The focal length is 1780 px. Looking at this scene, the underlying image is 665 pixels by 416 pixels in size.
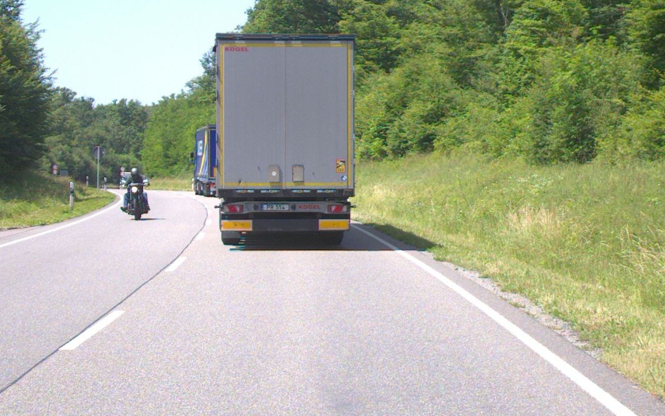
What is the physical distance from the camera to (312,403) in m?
11.6

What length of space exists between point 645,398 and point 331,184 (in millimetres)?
20094

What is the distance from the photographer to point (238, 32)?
31.7 m

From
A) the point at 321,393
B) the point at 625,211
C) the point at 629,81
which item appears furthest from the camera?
the point at 629,81

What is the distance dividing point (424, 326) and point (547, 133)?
4519 centimetres

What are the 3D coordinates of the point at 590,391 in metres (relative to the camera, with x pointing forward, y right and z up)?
(12.29, 1.78, -1.26)

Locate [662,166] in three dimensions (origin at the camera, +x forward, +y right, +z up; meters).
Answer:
(43.38, 8.04, 1.00)

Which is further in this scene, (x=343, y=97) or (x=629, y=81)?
(x=629, y=81)

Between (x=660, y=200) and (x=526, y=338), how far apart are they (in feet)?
75.6

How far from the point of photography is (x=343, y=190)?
3189cm

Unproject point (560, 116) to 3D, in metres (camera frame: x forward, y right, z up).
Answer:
(61.11, 7.82, 3.12)

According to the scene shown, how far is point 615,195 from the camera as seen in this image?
136ft

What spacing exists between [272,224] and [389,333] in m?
15.5

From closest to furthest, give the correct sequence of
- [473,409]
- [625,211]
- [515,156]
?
[473,409] → [625,211] → [515,156]

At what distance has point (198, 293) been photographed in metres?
21.8

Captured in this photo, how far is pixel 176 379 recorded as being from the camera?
13.0m

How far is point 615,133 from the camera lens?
54.1 metres

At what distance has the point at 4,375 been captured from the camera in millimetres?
13140

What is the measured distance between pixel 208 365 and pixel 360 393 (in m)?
2.05

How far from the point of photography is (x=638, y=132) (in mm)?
47326

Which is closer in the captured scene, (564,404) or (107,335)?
(564,404)

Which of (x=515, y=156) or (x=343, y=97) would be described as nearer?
(x=343, y=97)

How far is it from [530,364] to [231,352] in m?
2.53
